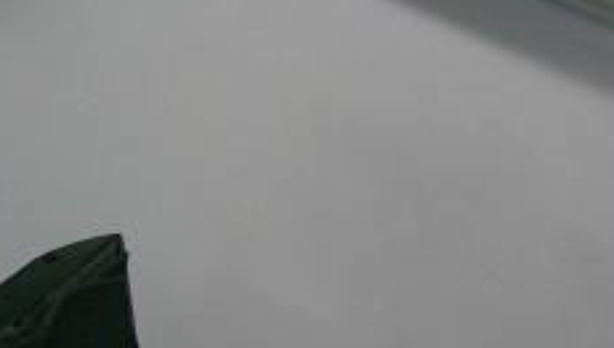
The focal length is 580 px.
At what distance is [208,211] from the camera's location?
19.1 centimetres

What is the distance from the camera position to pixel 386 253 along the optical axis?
0.174m

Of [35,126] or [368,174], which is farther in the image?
[35,126]

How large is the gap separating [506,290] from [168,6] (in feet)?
0.616

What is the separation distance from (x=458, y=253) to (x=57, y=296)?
125mm

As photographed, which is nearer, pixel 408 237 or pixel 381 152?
pixel 408 237

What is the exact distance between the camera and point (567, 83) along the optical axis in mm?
212

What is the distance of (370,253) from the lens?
0.174 metres

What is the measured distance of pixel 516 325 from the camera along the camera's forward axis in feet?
0.506

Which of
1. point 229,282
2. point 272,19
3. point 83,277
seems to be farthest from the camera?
point 272,19

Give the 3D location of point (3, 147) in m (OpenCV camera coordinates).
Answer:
(-0.107, -0.009, 0.218)

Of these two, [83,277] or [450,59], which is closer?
[83,277]

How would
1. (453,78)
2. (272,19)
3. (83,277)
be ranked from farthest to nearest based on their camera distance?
(272,19)
(453,78)
(83,277)

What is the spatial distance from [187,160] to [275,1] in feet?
0.307

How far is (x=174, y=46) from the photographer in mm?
246

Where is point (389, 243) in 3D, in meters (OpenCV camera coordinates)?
(0.026, 0.021, 0.176)

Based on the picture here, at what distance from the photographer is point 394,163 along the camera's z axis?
0.642 ft

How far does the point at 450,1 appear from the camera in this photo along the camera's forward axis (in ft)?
0.820

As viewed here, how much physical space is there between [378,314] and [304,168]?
2.35 inches

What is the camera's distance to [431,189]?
18.7 centimetres

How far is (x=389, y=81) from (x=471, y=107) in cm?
3.3

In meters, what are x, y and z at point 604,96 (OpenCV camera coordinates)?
(0.110, -0.029, 0.206)

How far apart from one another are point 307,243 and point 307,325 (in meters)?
0.028
